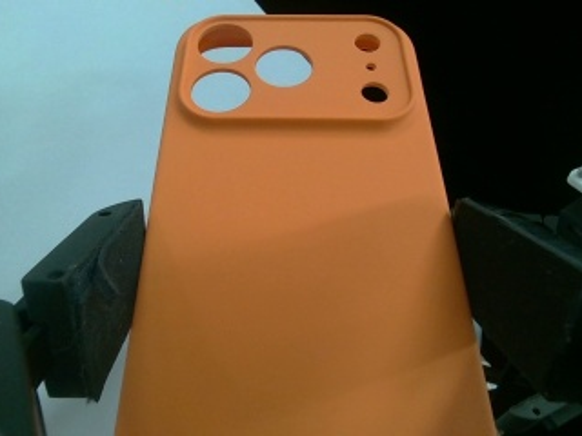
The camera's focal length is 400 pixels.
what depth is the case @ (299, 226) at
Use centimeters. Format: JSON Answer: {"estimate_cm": 9.1}
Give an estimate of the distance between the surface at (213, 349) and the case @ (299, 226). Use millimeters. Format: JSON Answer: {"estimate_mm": 33}
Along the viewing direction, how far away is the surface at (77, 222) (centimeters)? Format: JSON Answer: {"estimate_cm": 17.0}
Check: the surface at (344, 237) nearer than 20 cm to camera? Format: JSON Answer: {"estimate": true}
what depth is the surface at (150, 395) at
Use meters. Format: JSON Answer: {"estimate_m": 0.076}
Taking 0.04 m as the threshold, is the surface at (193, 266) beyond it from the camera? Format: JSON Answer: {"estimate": true}
